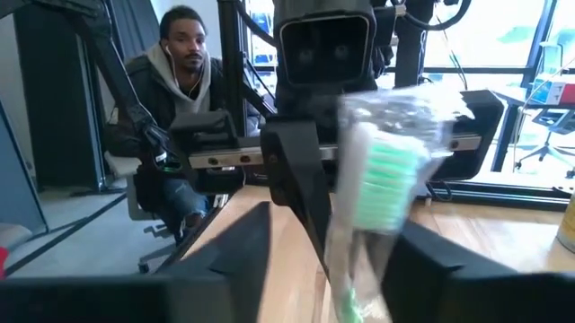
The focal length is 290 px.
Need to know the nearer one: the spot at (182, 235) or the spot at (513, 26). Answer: The spot at (182, 235)
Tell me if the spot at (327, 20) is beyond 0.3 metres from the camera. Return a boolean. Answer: False
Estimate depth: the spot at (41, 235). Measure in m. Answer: 1.82 metres
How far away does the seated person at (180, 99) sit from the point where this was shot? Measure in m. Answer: 1.18 metres
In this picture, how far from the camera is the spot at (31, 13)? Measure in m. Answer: 2.13 metres
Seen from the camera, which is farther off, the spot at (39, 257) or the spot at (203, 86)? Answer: The spot at (39, 257)
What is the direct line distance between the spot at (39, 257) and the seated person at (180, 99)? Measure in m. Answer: 1.34 metres
